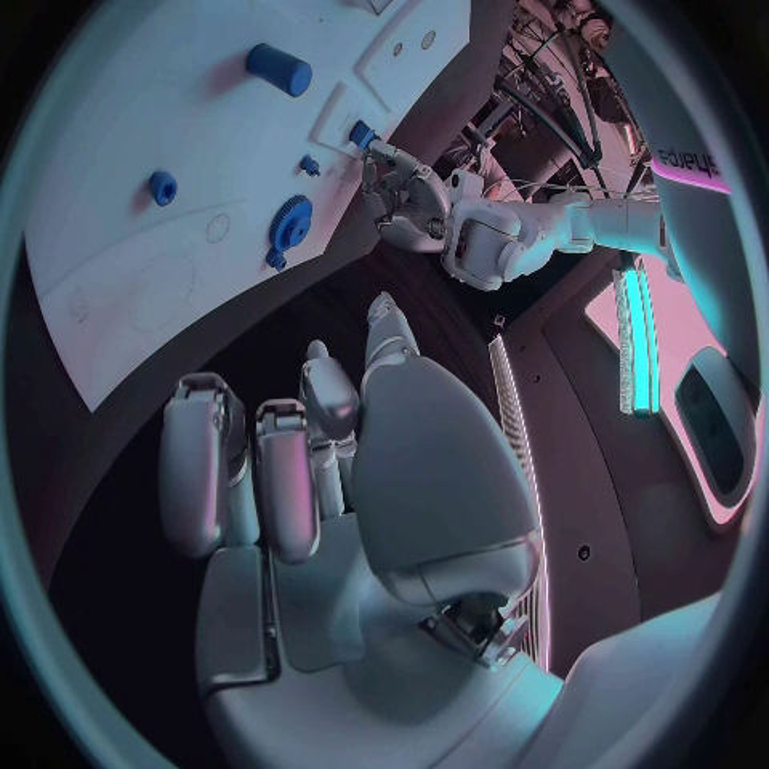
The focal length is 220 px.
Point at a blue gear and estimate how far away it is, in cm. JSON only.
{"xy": [292, 223], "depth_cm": 20.3}
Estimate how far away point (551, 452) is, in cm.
129.4
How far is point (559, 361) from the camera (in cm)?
161.5
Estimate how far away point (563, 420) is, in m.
1.34
